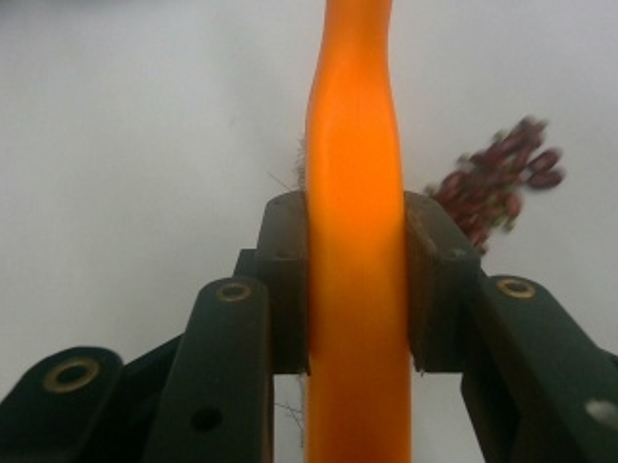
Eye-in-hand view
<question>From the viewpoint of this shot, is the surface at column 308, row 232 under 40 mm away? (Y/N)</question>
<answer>N.</answer>
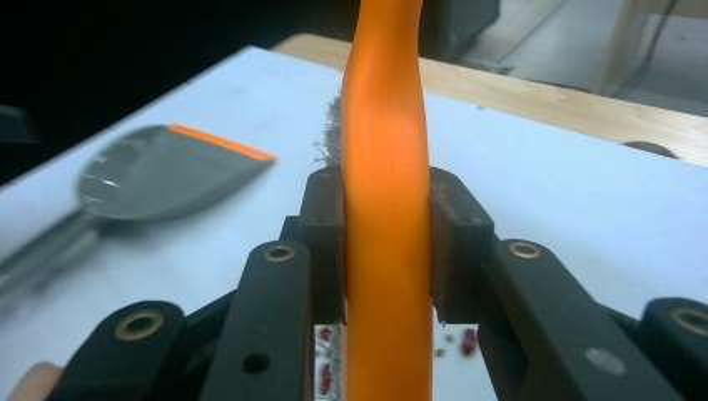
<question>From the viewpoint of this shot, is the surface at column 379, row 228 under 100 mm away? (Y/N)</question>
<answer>Y.</answer>
